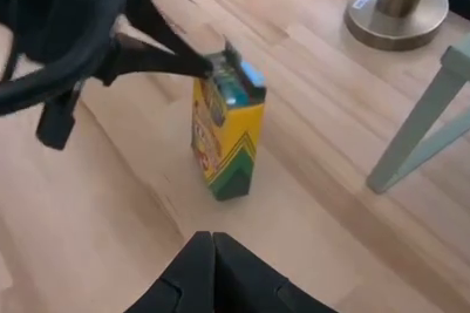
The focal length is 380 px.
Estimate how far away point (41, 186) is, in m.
0.364
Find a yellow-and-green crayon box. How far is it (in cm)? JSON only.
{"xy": [229, 95], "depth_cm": 25.3}
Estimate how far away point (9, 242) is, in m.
0.339
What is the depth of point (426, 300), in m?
0.275
